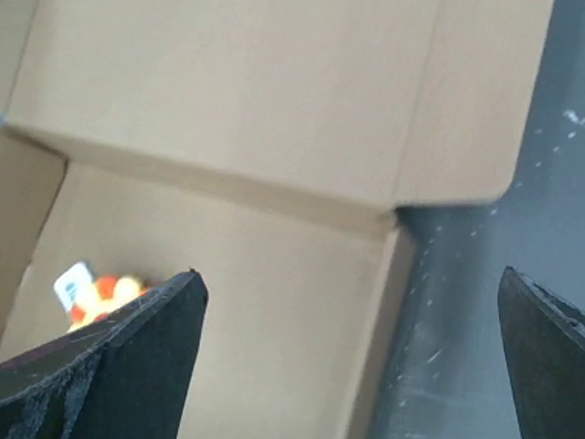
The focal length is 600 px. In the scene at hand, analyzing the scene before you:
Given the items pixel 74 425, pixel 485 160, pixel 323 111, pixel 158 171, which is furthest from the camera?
pixel 158 171

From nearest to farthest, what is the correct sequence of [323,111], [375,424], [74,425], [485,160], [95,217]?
[74,425]
[485,160]
[323,111]
[375,424]
[95,217]

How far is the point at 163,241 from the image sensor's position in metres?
0.397

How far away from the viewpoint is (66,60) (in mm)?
371

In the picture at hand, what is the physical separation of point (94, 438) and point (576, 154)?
29.9 cm

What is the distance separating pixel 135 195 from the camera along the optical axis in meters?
0.412

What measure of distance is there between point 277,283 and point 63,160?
176 millimetres

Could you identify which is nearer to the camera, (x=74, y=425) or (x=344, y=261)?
(x=74, y=425)

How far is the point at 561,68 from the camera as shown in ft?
1.077

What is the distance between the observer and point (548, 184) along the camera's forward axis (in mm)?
320

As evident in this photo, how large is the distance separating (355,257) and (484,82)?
0.421ft

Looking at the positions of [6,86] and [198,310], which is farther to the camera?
[6,86]

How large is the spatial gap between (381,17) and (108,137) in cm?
16.9

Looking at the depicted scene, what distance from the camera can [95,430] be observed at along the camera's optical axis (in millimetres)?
93

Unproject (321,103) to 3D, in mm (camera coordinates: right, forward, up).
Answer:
(15, 307, 59)

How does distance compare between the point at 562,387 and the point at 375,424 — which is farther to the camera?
the point at 375,424

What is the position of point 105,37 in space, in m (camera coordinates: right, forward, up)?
(-0.108, 0.363, 0.107)

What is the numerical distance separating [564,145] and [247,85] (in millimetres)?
178

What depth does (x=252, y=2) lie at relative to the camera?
0.327m

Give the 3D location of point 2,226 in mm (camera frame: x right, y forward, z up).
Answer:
(-180, 399, -4)

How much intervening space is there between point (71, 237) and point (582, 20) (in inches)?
13.91

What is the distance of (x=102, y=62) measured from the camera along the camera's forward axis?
0.362 meters

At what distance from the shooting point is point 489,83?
26.9 cm
